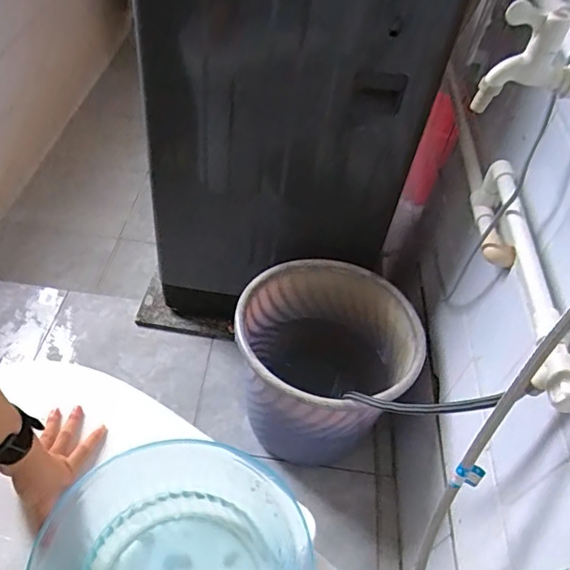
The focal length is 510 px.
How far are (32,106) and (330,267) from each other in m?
1.342

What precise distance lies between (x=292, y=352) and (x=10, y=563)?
2.548 ft

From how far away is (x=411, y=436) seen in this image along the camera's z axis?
101.1 cm

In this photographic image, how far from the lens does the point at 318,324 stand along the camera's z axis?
114.4 centimetres

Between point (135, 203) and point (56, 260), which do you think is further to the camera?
point (135, 203)

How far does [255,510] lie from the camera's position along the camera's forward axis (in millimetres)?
492

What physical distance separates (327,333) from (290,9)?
0.608 m

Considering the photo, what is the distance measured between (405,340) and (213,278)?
1.458ft

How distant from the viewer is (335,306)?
3.625 feet

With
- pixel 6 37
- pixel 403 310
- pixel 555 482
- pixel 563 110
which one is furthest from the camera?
pixel 6 37

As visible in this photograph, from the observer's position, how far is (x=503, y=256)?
28.75 inches

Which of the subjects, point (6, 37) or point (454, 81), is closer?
point (454, 81)

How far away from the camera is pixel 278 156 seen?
1.086m

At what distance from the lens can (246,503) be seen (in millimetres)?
498

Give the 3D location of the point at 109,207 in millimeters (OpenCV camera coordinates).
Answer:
(-642, -275, 1883)

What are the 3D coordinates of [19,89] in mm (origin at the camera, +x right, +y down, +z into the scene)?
(-862, -624, 1698)

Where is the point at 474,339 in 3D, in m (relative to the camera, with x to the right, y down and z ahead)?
(0.304, 0.091, 0.840)

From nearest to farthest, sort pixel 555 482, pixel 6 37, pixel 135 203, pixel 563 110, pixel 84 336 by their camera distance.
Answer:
pixel 555 482 < pixel 563 110 < pixel 84 336 < pixel 6 37 < pixel 135 203

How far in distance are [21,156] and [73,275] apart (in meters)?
0.466

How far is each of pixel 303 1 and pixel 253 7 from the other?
112 mm

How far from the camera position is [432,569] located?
792 mm

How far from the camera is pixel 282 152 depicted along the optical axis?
3.538 feet

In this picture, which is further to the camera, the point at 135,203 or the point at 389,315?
the point at 135,203
